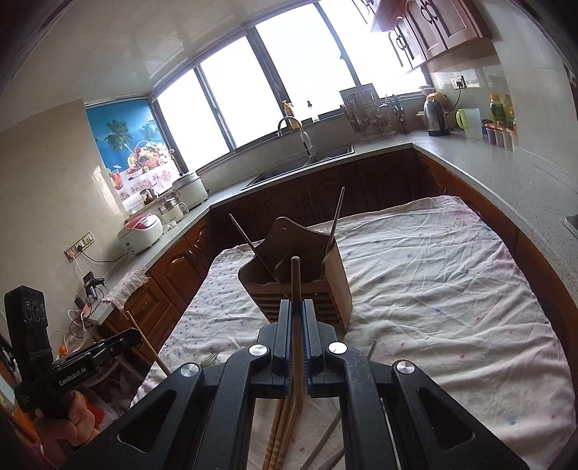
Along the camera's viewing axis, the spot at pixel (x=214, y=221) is 157 centimetres out.
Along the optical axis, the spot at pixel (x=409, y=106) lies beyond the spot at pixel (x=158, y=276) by 19 centimetres.
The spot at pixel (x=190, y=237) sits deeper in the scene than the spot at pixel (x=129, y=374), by 53 centimetres.
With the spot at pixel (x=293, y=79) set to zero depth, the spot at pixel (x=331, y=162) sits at -34 centimetres.
